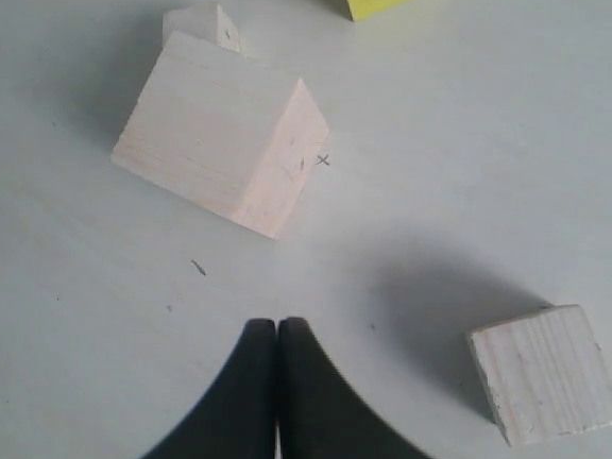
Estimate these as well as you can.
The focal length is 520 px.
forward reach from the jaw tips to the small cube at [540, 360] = 92 mm.
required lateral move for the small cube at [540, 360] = Right.
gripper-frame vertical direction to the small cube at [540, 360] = Down.
